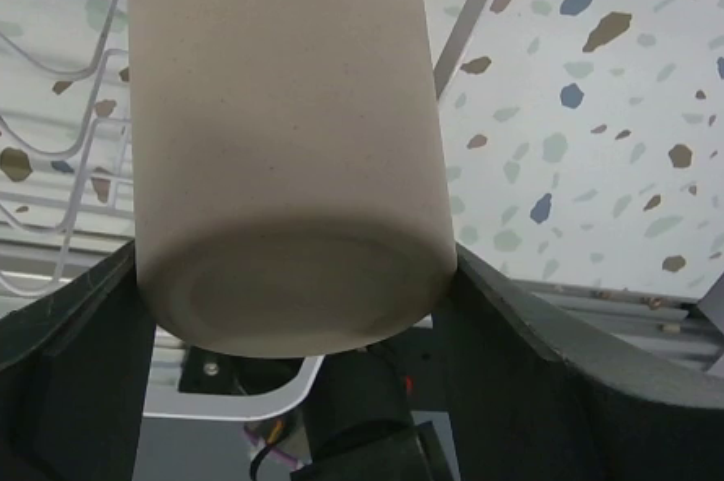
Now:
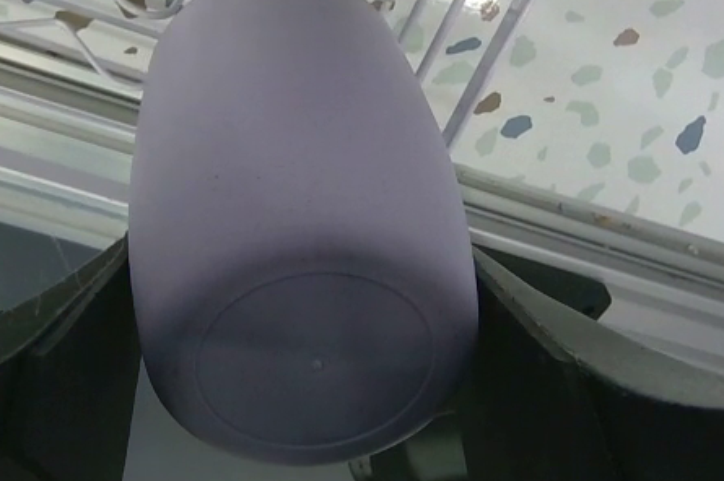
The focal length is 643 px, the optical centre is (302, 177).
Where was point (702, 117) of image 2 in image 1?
[548, 194]
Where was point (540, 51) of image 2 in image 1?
hidden
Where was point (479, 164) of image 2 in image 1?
hidden
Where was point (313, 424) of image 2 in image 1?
moved
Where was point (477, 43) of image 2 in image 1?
hidden
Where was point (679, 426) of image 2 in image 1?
on the gripper
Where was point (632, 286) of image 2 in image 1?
hidden
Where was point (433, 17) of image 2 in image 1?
hidden
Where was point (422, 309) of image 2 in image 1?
on the gripper
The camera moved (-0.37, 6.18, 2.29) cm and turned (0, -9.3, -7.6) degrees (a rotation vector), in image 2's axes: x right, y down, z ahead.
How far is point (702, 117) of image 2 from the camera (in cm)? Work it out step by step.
Match in image 1: (548, 194)
Lens distortion: small
Without the rotation = (548, 194) rotated by (0, 9.3, 7.6) degrees = (672, 238)
Disparity in y = 238 - 117 = 121 px
Pixels from centre = 238 - 177 = 61 px
Depth = (focal length * move down - pixels from centre * move ahead) / disparity = (643 * 6.18 - 61 * 2.29) / 121 = (3973.74 - 139.69) / 121 = 3834.05 / 121 = 31.7 cm
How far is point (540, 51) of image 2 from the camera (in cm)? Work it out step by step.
Match in image 1: hidden, so can't triangulate
Depth ≈ 30.1 cm
